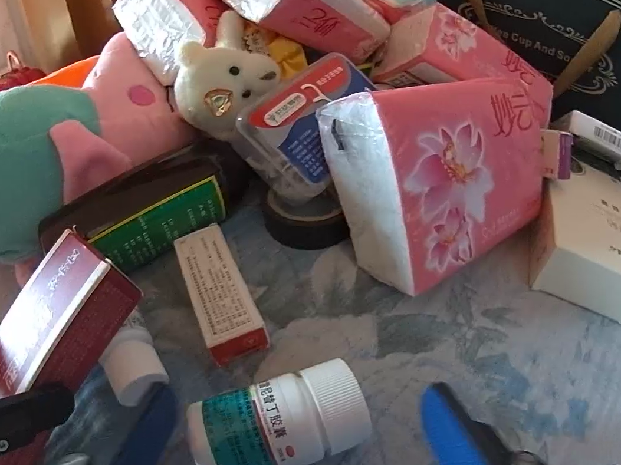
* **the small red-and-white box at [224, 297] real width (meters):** 0.026
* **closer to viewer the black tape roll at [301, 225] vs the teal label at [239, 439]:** teal label
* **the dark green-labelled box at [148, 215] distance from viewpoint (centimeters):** 16.6
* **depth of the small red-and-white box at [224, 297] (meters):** 0.158
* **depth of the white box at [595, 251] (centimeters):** 14.1
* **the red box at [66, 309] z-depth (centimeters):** 11.5
